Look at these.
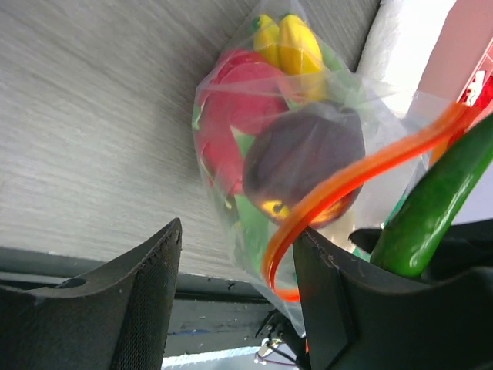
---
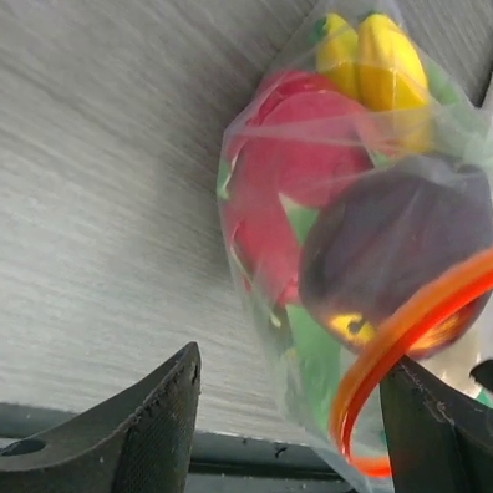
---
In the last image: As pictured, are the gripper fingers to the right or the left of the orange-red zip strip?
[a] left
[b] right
a
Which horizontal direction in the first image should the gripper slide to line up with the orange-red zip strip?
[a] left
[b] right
b
